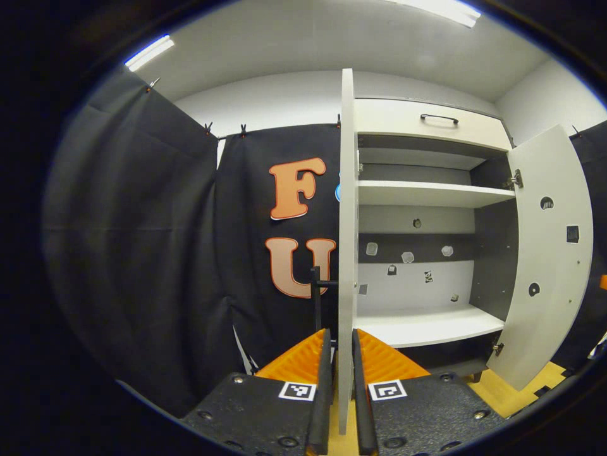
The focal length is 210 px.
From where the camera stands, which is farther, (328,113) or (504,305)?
(328,113)

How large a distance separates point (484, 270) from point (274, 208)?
0.953m

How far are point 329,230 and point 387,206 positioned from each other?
0.916 feet

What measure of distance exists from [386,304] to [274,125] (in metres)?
1.163

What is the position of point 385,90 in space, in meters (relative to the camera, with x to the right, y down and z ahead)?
(0.484, -1.059, 0.975)

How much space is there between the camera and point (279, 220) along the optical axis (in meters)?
0.925

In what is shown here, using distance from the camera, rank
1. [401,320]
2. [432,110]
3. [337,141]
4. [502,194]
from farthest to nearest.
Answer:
1. [337,141]
2. [401,320]
3. [432,110]
4. [502,194]

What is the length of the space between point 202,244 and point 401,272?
0.851 m

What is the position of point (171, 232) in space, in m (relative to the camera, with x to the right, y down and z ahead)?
(-0.520, 0.015, 0.665)

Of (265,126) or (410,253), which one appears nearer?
(410,253)

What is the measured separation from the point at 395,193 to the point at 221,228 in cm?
78.7

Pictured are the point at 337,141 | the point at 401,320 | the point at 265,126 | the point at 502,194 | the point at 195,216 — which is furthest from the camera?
the point at 265,126

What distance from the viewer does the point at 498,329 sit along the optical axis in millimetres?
315

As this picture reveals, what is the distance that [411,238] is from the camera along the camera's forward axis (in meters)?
0.680

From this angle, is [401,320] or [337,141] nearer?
[401,320]

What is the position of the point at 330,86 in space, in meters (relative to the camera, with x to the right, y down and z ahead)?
(0.116, -1.048, 1.013)

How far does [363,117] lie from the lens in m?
0.449

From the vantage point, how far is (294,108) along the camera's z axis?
1.013m

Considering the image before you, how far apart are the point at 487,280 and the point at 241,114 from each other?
1618 millimetres

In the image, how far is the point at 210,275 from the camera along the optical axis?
85.4 cm

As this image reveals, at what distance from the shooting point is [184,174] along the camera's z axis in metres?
0.744

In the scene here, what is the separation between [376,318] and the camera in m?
0.623

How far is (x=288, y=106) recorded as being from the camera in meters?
1.025
